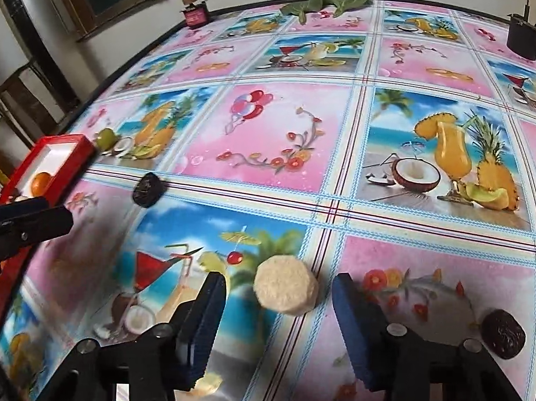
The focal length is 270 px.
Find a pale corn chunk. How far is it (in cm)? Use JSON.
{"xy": [286, 285], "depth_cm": 11.1}
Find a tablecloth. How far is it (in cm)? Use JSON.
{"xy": [424, 259], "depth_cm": 12.8}
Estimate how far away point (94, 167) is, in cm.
25.6
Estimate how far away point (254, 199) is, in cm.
17.6
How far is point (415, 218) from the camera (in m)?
0.143
